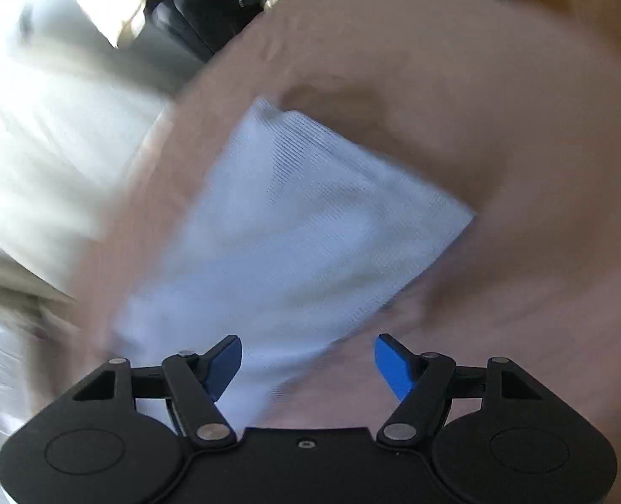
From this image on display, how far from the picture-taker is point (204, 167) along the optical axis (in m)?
0.41

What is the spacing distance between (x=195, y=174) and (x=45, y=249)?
868 millimetres

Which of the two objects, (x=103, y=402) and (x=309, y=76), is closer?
(x=103, y=402)

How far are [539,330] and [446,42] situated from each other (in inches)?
11.25

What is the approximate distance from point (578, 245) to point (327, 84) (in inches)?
11.92

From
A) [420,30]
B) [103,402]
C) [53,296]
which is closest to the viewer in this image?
[103,402]

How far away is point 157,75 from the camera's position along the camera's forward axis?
0.74 meters

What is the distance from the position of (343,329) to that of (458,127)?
184 millimetres

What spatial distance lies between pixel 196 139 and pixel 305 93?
21.2 centimetres

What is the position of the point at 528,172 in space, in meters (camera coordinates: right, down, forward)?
(0.154, -0.058, 0.182)

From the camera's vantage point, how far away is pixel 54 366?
1.812ft

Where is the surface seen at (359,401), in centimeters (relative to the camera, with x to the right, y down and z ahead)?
(3.4, 10.2, 20.0)

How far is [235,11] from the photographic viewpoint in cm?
66.5

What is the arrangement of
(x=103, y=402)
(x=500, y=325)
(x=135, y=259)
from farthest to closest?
(x=135, y=259), (x=500, y=325), (x=103, y=402)

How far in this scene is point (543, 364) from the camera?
5.57 inches

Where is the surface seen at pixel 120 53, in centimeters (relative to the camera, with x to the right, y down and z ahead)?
(-53.1, -57.5, 65.2)

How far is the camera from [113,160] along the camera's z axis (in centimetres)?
75.1

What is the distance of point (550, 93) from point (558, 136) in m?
0.05

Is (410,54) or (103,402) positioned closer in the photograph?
(103,402)

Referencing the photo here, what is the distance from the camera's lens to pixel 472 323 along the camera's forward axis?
0.18 meters

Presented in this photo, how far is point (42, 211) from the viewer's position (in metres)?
0.73

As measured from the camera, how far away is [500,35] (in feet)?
0.72

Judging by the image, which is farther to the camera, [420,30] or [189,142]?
[189,142]
